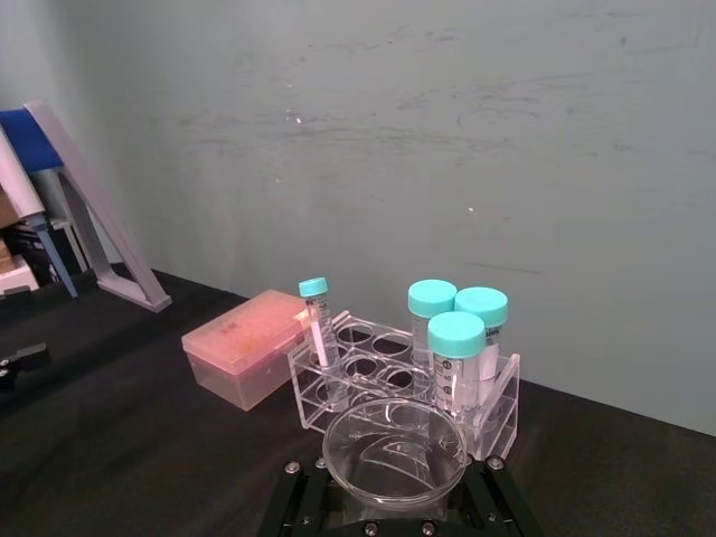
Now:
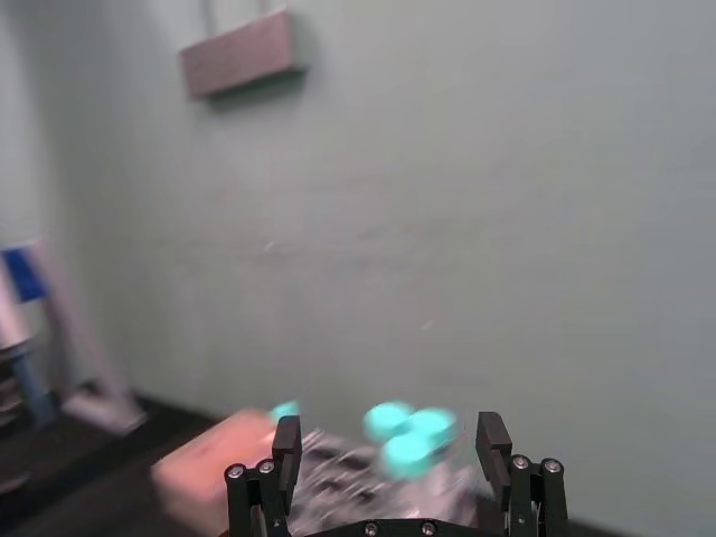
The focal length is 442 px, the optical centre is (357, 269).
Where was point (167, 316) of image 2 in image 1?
[192, 198]
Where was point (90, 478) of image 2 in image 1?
[123, 350]
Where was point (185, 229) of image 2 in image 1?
[203, 103]
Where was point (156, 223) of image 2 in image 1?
[172, 96]
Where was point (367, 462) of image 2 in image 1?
[403, 344]
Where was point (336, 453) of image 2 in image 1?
[368, 335]
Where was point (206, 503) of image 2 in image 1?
[235, 377]
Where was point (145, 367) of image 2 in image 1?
[175, 251]
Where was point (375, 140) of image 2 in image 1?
out of view
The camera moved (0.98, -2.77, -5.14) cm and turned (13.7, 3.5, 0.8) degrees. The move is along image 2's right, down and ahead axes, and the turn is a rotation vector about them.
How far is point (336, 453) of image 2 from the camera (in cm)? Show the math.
In image 1: (368, 335)
Lens distortion: small
Without the rotation = (368, 335) rotated by (-13.7, -3.5, -0.8) degrees = (342, 449)
Parallax in x = 342 - 336 = 6 px, too small to triangulate
Depth by eye ≈ 41.1 cm
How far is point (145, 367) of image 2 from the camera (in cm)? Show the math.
In image 1: (175, 251)
Lens distortion: small
Without the rotation = (175, 251) rotated by (-13.7, -3.5, -0.8) degrees = (139, 362)
Parallax in x = 139 - 145 = -6 px, too small to triangulate
Depth by eye ≈ 119.3 cm
